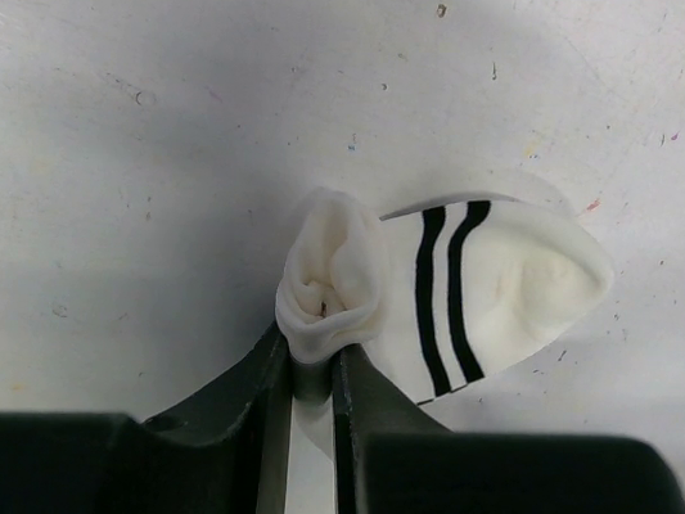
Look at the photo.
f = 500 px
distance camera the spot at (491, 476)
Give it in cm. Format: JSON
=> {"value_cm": 3.1}
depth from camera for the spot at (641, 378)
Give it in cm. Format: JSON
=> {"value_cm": 28.8}
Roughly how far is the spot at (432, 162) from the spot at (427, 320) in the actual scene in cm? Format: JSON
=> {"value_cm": 5.4}
